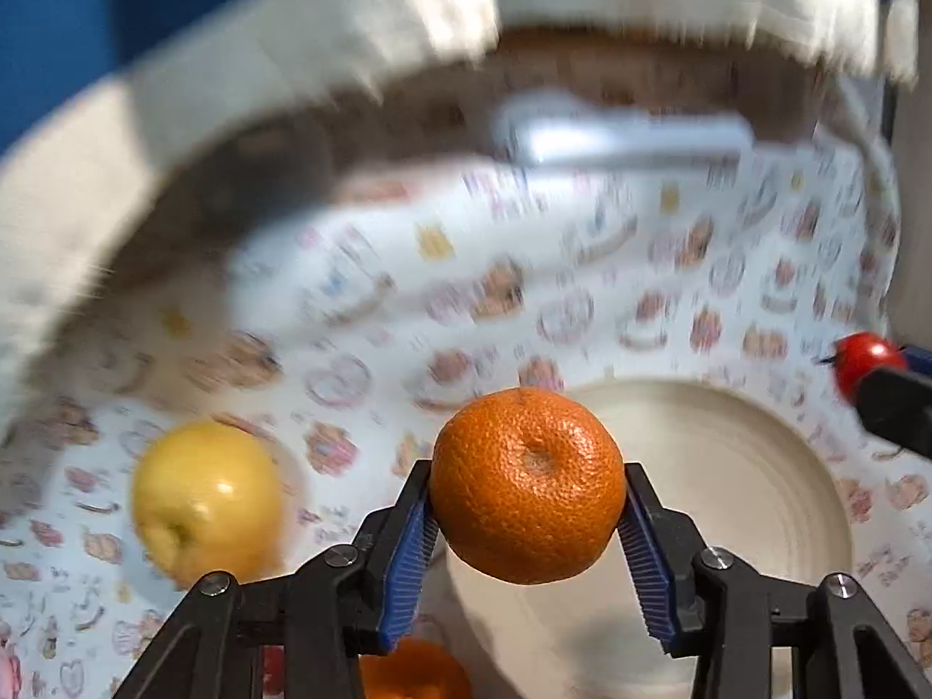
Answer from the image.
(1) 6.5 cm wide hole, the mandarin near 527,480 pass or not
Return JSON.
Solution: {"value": true}
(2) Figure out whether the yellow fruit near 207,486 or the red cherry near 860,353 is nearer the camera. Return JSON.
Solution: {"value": "red cherry"}
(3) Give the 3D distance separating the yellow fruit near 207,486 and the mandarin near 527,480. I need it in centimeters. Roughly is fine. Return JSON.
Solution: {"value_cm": 16}
